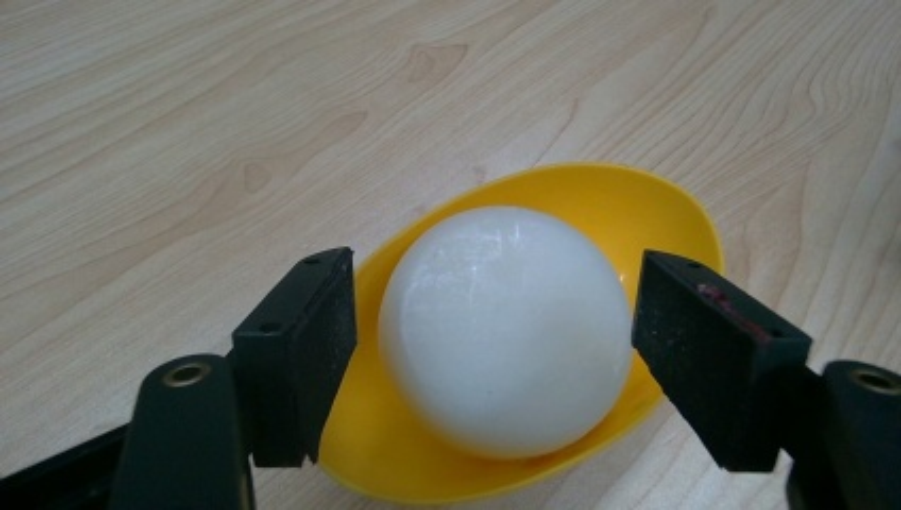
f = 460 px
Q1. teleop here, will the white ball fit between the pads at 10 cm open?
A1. Yes.

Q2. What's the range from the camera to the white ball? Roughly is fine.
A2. About 11 cm.

